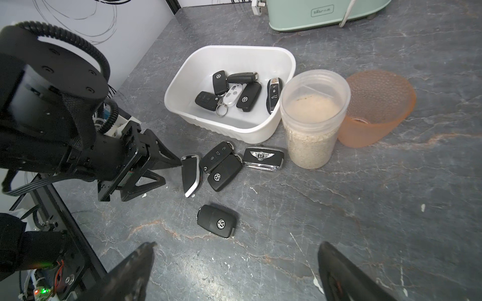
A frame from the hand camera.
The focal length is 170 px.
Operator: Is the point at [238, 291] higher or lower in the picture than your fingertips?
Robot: In the picture, the point at [238, 291] appears lower than the fingertips.
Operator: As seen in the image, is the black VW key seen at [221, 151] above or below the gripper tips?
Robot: In the image, the black VW key seen at [221, 151] is above the gripper tips.
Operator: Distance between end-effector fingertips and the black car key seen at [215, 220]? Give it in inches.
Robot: approx 7.0 inches
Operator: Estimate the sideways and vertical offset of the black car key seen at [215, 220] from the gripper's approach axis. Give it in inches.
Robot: In the tool frame, pointing the fingers straight at the black car key seen at [215, 220] calls for a shift of 1.3 inches to the left and 4.7 inches down.
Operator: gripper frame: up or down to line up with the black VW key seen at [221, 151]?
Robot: In the gripper's own frame, the vertical direction toward the black VW key seen at [221, 151] is down.
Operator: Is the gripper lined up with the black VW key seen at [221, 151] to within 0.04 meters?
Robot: No
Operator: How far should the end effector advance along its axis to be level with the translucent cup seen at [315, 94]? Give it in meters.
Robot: 0.113 meters.
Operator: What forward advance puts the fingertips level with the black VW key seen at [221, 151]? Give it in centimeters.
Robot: The black VW key seen at [221, 151] is 21.3 centimeters ahead.
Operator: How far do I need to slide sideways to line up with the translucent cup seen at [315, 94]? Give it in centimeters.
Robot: Something like 7.8 centimeters to the right.
